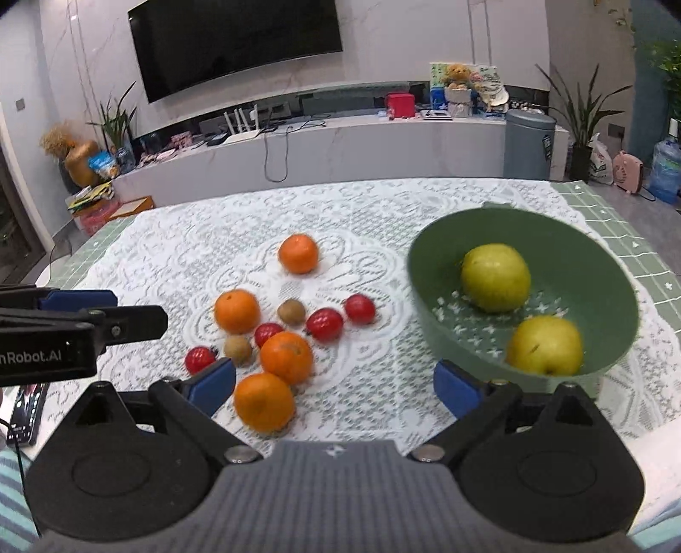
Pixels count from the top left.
Prompt: What's the depth of the spot at pixel column 265, row 367 in this frame?
Response: 0.24m

Prompt: Can you tell if the spot at pixel column 186, row 120 is closer to the camera than the spot at pixel column 268, row 26?
Response: No

Prompt: Give me the difference in range between the spot at pixel column 370, row 154 and the spot at pixel column 164, row 344, the first being farther.
Response: 1.18m

Prompt: Camera-to-spot at pixel column 414, row 135 range?
Response: 1.41m

Prompt: depth from camera for the spot at pixel column 458, row 297
Response: 0.30m

